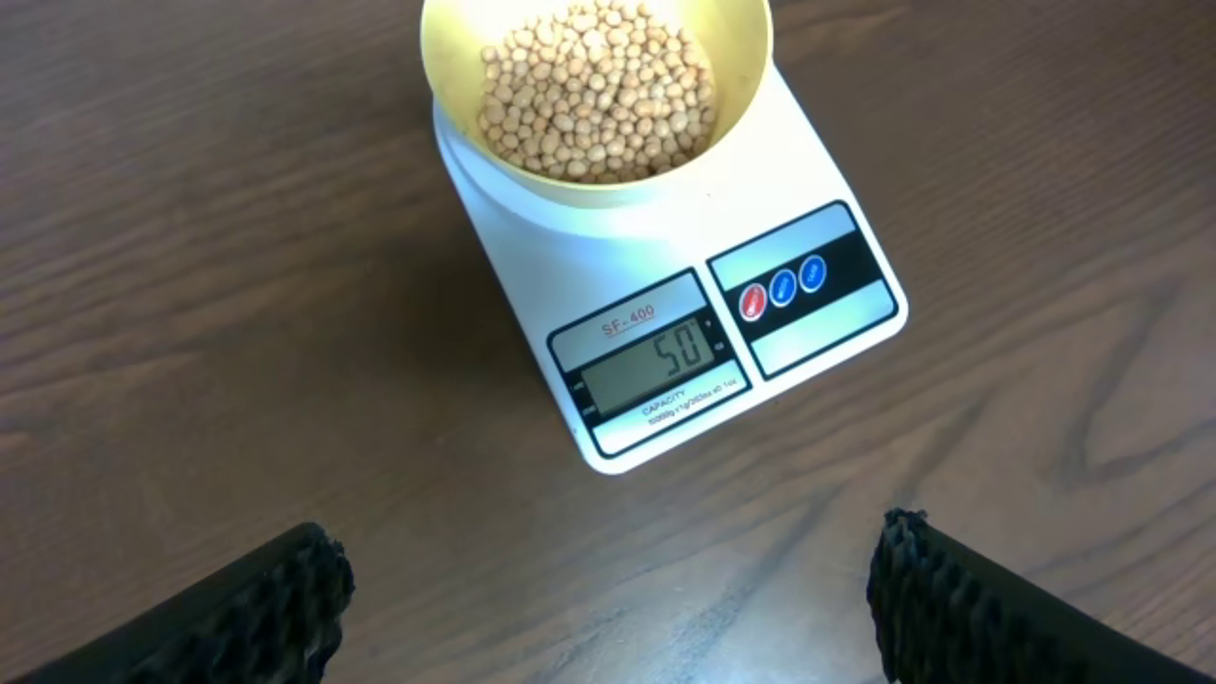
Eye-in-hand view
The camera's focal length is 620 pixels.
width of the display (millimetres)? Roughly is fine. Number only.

20

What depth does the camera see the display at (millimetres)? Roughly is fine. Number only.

250

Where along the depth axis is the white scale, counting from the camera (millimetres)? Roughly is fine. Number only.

252

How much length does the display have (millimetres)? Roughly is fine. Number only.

51

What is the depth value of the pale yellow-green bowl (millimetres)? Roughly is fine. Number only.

215

